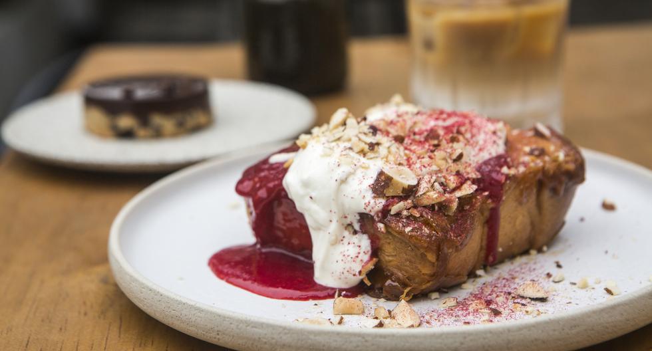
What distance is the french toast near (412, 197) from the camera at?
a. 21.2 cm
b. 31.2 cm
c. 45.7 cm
c. 45.7 cm
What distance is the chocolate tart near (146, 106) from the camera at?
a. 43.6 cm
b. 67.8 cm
b. 67.8 cm
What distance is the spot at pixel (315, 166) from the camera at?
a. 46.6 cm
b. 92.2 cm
a. 46.6 cm
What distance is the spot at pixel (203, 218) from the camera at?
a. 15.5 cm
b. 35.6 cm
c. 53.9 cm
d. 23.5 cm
c. 53.9 cm
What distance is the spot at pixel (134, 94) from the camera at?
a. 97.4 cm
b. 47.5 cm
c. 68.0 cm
c. 68.0 cm
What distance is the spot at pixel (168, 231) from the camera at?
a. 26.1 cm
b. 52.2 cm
b. 52.2 cm
